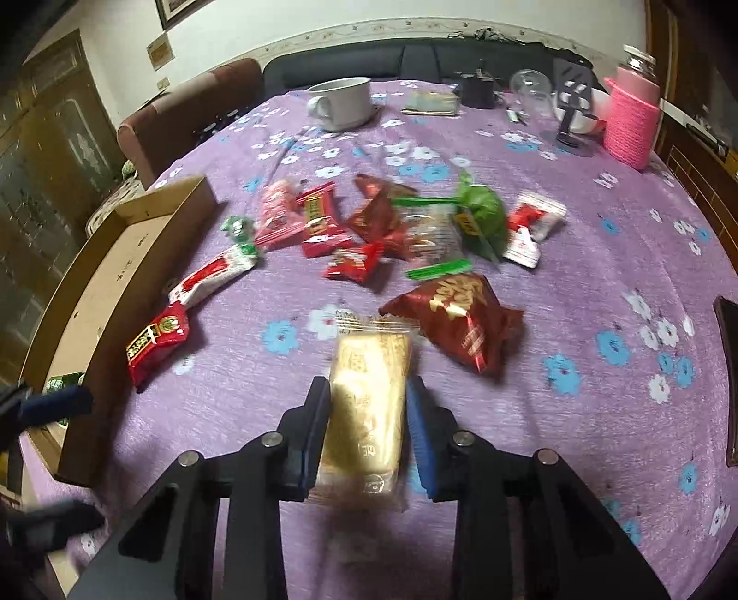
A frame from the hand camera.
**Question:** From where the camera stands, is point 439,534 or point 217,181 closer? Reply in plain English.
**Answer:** Of point 439,534 and point 217,181, nearest the camera position is point 439,534.

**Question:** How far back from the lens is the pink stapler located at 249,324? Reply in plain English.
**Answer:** This photo doesn't show any pink stapler.

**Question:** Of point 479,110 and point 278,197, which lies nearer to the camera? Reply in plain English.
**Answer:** Of the two, point 479,110 and point 278,197, the one nearest the camera is point 278,197.

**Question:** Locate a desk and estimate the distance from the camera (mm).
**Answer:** 576,258, 159 mm

